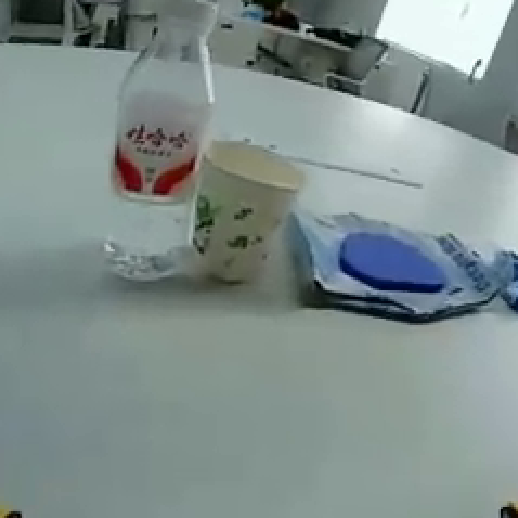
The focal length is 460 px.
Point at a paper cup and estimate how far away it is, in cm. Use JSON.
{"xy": [250, 187], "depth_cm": 26.3}
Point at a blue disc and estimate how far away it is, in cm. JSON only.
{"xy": [384, 263], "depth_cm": 37.5}
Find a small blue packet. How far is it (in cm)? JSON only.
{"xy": [467, 280], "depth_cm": 40.0}
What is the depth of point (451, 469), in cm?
23.9
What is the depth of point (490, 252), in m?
0.510
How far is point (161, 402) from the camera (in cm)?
22.5
